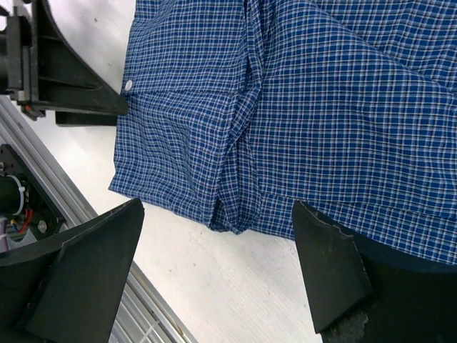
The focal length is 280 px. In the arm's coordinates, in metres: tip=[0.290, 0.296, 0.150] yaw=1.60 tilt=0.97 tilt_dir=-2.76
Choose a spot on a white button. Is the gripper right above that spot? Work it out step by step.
White button: pixel (129, 83)
Going straight down, the gripper lands at: (280, 194)
Offset right in the image ~ -0.165 m
Offset up in the image ~ 0.117 m
Image right, in the arm's axes = (cos(yaw), sin(yaw)) = (cos(1.60), sin(1.60)) = (-0.029, 1.000)
Image up, in the arm's axes = (-sin(yaw), cos(yaw)) = (-1.000, -0.029)
Move = offset right * image right + offset up * image up = -0.165 * (-0.029, 1.000) + 0.117 * (-1.000, -0.029) = (-0.112, -0.168) m
Goal = tip + move = (0.290, 0.296) + (-0.112, -0.168) = (0.178, 0.128) m
Length of the move = sqrt((-0.112)**2 + (-0.168)**2) = 0.202 m
Lined up (within 0.02 m)? 0.202 >= 0.02, so no
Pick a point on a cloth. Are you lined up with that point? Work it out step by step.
Cloth: pixel (268, 103)
Going straight down, the gripper lands at: (280, 194)
Offset right in the image ~ -0.007 m
Offset up in the image ~ 0.079 m
Image right, in the arm's axes = (cos(yaw), sin(yaw)) = (cos(1.60), sin(1.60)) = (-0.029, 1.000)
Image up, in the arm's axes = (-sin(yaw), cos(yaw)) = (-1.000, -0.029)
Move = offset right * image right + offset up * image up = -0.007 * (-0.029, 1.000) + 0.079 * (-1.000, -0.029) = (-0.079, -0.009) m
Goal = tip + move = (0.290, 0.296) + (-0.079, -0.009) = (0.211, 0.287) m
Length of the move = sqrt((-0.079)**2 + (-0.009)**2) = 0.080 m
Lined up (within 0.02 m)? 0.080 >= 0.02, so no
